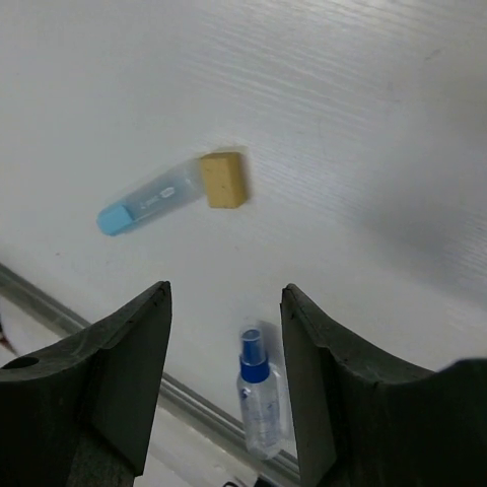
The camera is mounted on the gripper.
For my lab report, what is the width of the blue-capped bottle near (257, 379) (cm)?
3.0
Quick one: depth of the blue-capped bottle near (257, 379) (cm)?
29.6
